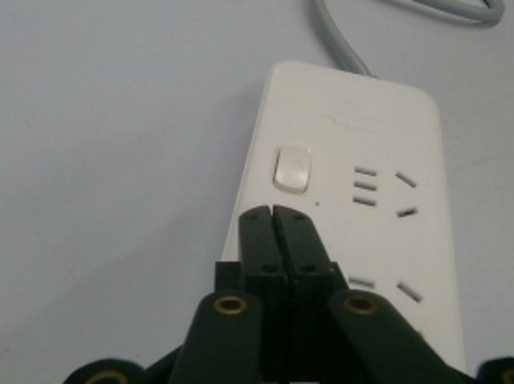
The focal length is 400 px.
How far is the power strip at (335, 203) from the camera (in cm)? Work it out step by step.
Real size ≈ 6.9 cm
Edges: (241, 180), (450, 232)
Apparent size = √((450 - 241)² + (232 - 180)²) = 215 px
Depth = focal length × real size / apparent size = 400 × 6.9 / 215 = 12.8 cm
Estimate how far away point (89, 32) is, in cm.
20.9
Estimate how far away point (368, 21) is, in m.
0.238
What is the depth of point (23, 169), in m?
0.161
